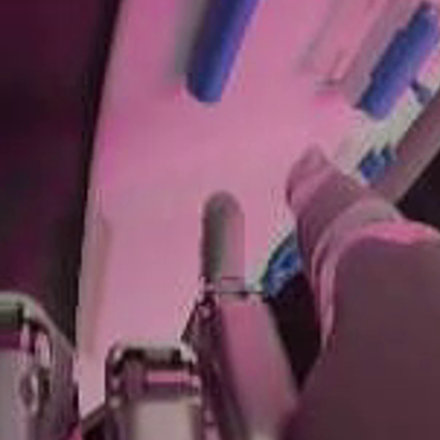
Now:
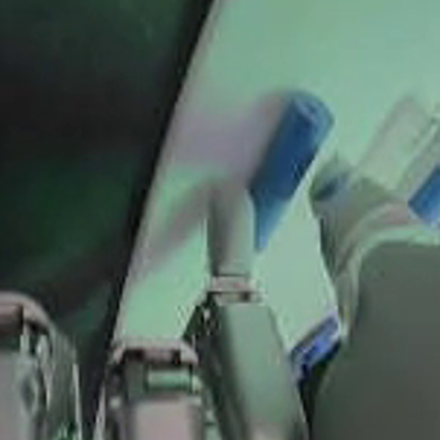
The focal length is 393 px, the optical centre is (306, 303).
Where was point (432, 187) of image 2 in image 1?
[394, 57]
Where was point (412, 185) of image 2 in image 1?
[372, 56]
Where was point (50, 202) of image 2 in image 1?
[5, 55]
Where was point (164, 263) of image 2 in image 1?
[123, 129]
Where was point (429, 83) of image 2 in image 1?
out of view
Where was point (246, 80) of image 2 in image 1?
out of view
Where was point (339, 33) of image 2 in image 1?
out of view
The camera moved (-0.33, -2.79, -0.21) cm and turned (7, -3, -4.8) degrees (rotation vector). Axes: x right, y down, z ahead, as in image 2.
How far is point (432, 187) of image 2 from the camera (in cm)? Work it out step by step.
Same point in image 1: (394, 57)
Lens distortion: too large to triangulate
Depth ≈ 20.8 cm
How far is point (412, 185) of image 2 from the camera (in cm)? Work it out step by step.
Same point in image 1: (372, 56)
Lens distortion: too large to triangulate
Depth ≈ 20.8 cm
